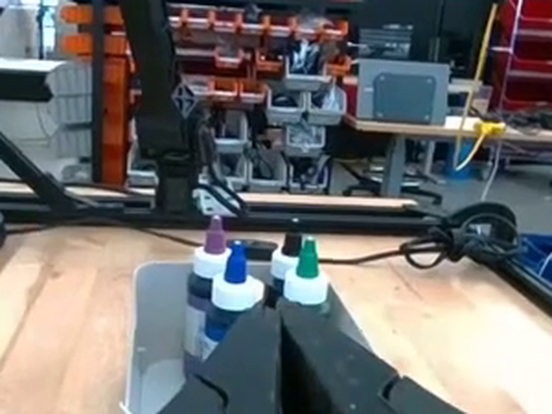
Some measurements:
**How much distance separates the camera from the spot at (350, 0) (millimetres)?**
It's 2177 mm away.

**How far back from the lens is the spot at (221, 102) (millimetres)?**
2219 mm, roughly.

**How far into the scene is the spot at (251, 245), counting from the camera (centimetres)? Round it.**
Estimated at 69 cm.

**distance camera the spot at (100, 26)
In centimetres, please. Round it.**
The camera is 238 cm from the spot at (100, 26).

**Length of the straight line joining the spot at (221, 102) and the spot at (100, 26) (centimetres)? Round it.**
Around 63 cm, point to point.

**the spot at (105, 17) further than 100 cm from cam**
yes

